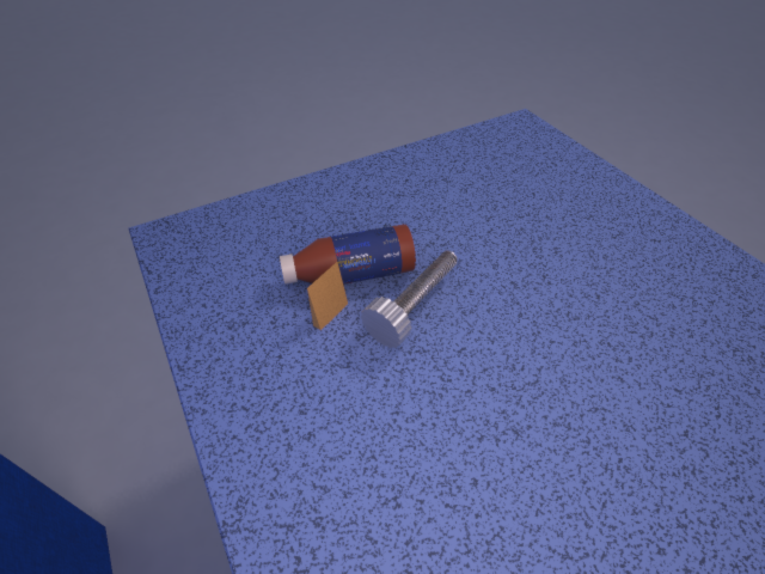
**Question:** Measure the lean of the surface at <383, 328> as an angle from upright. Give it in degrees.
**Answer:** 0

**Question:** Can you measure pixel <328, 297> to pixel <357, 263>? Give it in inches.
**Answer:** 2

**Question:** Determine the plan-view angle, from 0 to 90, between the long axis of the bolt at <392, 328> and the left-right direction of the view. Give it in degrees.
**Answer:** 52

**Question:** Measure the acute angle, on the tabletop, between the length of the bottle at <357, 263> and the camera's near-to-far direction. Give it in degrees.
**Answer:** 75

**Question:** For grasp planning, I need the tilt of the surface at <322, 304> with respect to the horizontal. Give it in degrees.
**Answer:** 80

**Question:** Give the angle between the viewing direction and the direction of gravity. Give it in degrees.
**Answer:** 42

